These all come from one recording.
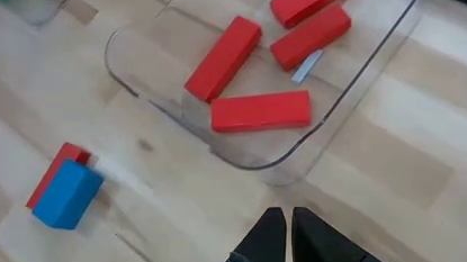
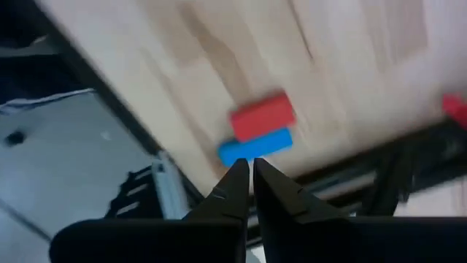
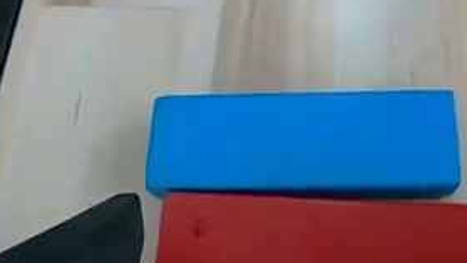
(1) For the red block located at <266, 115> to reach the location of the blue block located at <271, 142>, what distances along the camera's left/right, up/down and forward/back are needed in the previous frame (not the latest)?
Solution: right: 0.3 inches; down: 1.0 inches; forward: 0.6 inches
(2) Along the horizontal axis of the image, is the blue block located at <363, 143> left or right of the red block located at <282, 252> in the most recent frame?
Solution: right
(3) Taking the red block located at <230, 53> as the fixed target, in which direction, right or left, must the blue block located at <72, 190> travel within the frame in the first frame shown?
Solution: right
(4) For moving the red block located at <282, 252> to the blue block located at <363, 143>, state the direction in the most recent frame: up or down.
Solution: up
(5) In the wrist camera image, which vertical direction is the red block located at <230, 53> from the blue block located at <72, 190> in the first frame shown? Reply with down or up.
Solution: up
